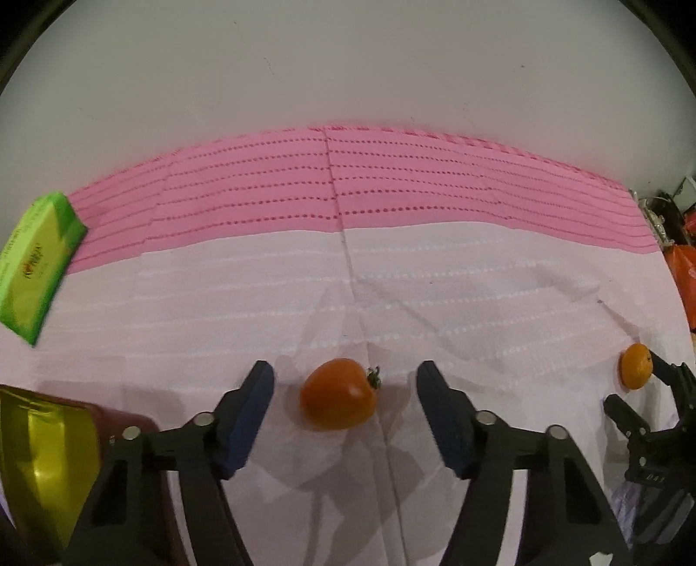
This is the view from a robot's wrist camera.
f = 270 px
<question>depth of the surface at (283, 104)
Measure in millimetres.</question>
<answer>217 mm</answer>
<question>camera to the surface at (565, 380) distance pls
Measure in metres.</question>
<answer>0.120 m</answer>
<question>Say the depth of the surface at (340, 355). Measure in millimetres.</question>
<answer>128 mm</answer>
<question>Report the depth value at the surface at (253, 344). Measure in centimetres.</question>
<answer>12.9 cm</answer>
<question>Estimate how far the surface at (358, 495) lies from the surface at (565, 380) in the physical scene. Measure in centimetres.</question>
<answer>13.9 cm</answer>
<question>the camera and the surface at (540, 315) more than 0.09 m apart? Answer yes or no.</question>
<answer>yes</answer>
